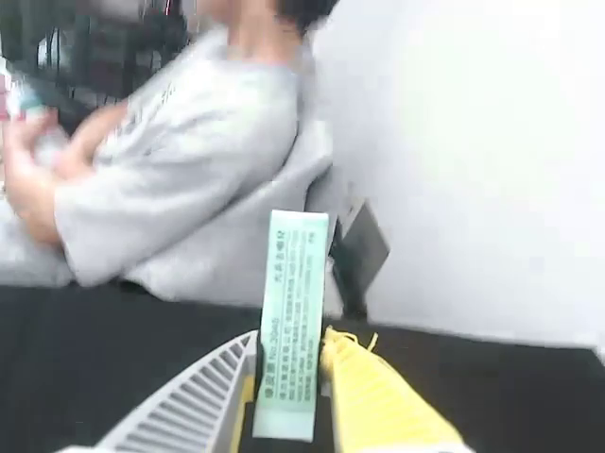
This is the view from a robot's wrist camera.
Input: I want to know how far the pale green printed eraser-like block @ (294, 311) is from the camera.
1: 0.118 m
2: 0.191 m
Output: 1
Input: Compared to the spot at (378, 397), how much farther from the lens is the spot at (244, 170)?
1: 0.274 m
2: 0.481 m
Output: 2
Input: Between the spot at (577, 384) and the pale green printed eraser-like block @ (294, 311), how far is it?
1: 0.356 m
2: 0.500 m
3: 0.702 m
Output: 3
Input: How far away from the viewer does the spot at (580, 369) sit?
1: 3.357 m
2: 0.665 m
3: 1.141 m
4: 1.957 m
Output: 2
